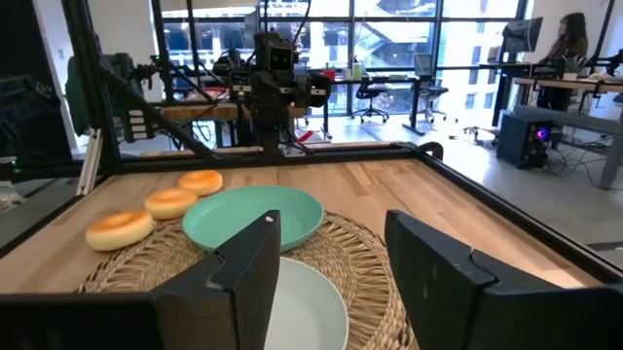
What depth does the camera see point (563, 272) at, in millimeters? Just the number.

373

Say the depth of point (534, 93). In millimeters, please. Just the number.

3155

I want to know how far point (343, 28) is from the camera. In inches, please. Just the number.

165.4

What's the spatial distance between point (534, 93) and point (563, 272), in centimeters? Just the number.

352.7

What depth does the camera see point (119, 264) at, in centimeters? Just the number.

39.9

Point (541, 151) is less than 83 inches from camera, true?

No.

